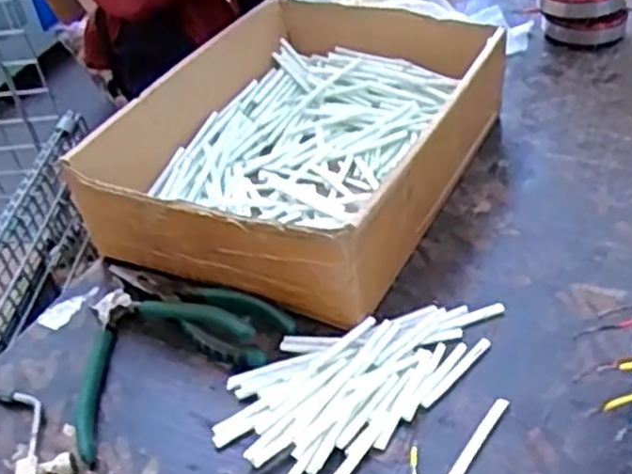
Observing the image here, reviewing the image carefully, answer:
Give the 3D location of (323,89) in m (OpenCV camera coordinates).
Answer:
(0.007, -0.139, 0.710)

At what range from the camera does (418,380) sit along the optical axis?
465mm

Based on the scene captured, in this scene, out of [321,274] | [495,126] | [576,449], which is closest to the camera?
[576,449]

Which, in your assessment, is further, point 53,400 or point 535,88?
point 535,88

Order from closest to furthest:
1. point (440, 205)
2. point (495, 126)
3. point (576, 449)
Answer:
point (576, 449) → point (440, 205) → point (495, 126)

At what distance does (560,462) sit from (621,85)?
1.435 ft

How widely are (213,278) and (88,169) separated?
0.407ft

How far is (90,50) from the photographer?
44.90 inches

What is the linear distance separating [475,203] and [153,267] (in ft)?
0.842

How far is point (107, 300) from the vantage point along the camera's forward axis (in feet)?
1.782

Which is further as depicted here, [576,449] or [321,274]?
[321,274]

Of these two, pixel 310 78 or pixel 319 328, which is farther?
pixel 310 78

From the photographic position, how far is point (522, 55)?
30.40 inches

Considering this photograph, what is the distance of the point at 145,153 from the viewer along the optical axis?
614 millimetres

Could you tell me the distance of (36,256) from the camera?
106.0 cm

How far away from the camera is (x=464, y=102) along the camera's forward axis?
1.880 ft

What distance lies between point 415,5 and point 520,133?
0.155m

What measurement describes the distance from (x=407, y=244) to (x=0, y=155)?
992 mm

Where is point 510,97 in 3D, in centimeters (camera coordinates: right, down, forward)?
(18.8, -13.5, 72.2)

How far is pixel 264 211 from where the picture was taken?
60.1 cm

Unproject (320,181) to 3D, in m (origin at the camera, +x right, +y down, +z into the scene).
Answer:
(0.004, -0.047, 0.629)

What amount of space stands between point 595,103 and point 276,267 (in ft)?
1.252

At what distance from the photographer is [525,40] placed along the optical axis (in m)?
0.788
